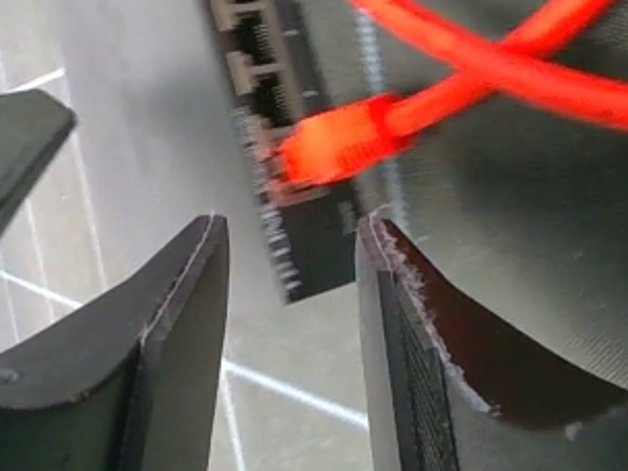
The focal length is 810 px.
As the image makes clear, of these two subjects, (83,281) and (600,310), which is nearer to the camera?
(600,310)

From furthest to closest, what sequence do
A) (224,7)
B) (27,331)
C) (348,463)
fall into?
(27,331) > (348,463) > (224,7)

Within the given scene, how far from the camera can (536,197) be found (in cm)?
13.7

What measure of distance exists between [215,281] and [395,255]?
2.8cm

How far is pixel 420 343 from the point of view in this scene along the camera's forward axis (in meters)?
0.093

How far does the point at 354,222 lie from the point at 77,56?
11.0 cm

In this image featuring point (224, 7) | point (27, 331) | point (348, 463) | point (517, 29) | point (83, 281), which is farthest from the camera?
point (27, 331)

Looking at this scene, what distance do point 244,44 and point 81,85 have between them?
0.087 meters

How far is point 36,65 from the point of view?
361mm

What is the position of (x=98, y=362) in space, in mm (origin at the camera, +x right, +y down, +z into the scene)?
(-22, 13, 83)

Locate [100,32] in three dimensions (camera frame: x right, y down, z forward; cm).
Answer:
(-5.9, -5.6, 21.6)

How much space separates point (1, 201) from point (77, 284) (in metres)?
0.193

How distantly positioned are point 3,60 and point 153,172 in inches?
9.60

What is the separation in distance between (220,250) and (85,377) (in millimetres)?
58

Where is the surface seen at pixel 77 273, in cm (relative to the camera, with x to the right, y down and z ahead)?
(-11.0, 1.7, 37.9)

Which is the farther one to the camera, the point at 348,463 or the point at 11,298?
the point at 11,298

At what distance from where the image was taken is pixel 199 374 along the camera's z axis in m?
0.110

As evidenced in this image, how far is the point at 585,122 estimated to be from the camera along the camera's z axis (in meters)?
0.125

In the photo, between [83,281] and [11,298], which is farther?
[11,298]

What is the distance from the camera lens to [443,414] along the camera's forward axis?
2.92 inches

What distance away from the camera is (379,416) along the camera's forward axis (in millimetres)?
124

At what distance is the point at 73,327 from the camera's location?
9.4cm

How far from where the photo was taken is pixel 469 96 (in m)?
0.132
